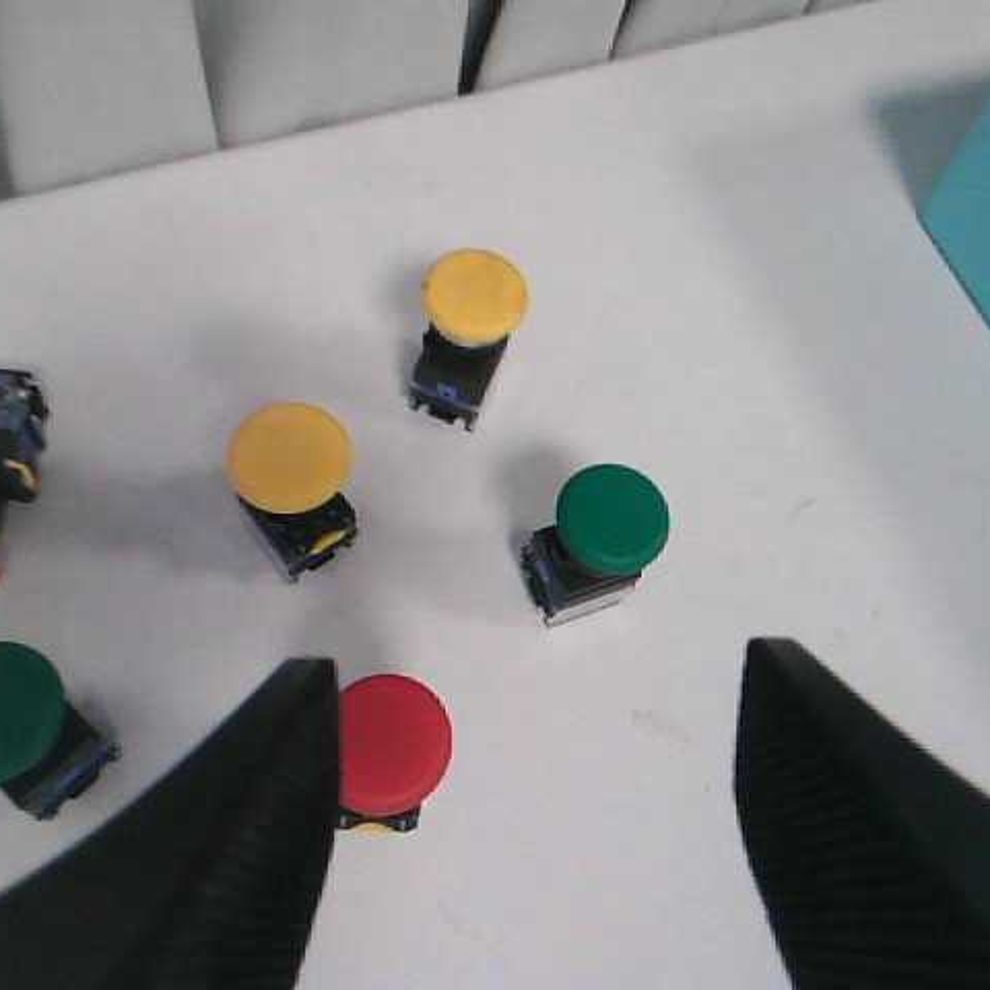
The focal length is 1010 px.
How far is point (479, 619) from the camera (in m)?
0.396
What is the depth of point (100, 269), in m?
0.429
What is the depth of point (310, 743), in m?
0.099
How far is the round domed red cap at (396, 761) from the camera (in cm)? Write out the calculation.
Real span ≈ 3.9 cm
Opposite edges: (396, 675), (396, 813)
Span in the image = 813 − 675 = 138 px
Depth = focal length × real span ÷ span in the image = 1010 × 3.9 ÷ 138 = 28.5 cm
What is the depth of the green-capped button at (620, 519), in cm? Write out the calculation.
Real span ≈ 3.8 cm
Opposite edges: (557, 519), (669, 519)
Span in the image = 669 − 557 = 112 px
Depth = focal length × real span ÷ span in the image = 1010 × 3.8 ÷ 112 = 34.3 cm
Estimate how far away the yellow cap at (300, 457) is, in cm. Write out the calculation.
Real span ≈ 3.9 cm
Opposite edges: (227, 457), (351, 457)
Span in the image = 351 − 227 = 124 px
Depth = focal length × real span ÷ span in the image = 1010 × 3.9 ÷ 124 = 31.8 cm
